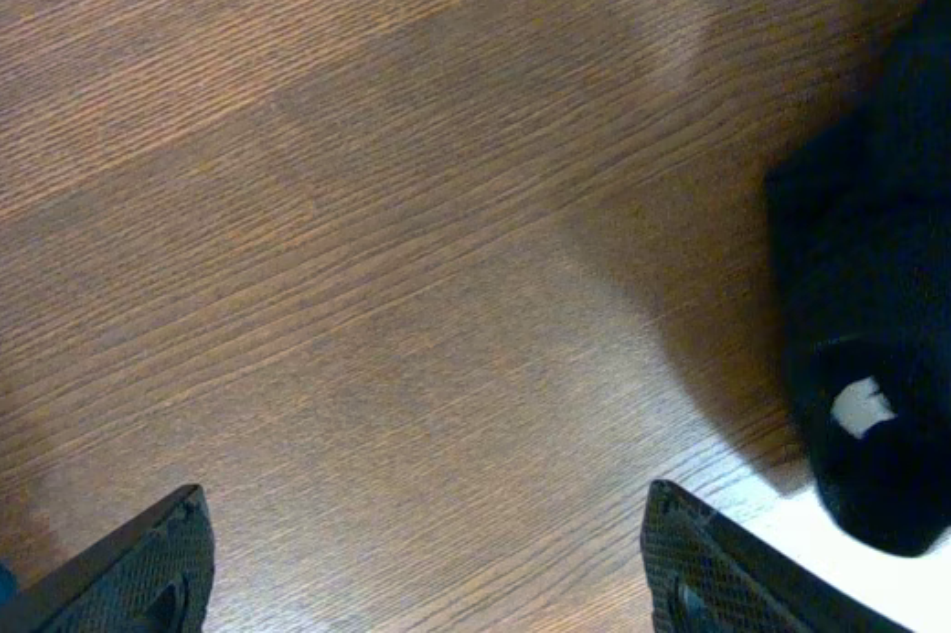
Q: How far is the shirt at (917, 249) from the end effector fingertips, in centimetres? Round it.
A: about 26 centimetres
